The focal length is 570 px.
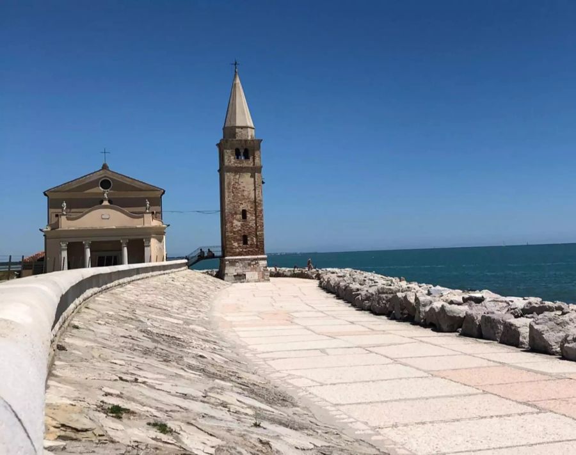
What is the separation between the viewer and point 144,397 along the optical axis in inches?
153

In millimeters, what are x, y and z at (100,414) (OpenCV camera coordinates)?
(-1037, 1032, 3125)

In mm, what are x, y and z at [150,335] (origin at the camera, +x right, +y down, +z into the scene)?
(-1833, 1437, 7520)

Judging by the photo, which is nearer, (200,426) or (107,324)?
(200,426)

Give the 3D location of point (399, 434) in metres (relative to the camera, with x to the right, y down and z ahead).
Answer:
(0.98, 1.83, 4.99)

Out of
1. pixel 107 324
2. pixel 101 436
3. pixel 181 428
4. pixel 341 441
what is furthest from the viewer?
pixel 107 324

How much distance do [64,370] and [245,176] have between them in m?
34.6

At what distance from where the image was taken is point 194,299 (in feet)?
61.5

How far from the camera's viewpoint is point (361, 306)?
17078 millimetres

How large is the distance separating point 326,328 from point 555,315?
466 centimetres

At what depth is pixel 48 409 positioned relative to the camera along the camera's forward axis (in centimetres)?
288

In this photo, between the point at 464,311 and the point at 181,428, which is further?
the point at 464,311

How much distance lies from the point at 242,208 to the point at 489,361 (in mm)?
30864

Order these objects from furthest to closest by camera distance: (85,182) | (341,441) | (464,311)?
(85,182) → (464,311) → (341,441)

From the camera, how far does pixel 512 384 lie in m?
6.67

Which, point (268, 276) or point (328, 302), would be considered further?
point (268, 276)

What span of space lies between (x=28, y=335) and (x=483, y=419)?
4.29 m

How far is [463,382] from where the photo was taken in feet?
22.4

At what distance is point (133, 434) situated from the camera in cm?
300

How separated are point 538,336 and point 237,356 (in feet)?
15.2

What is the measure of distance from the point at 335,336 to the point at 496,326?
9.86 feet

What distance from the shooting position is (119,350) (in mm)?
5535

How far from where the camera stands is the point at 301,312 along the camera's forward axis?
16.1 meters
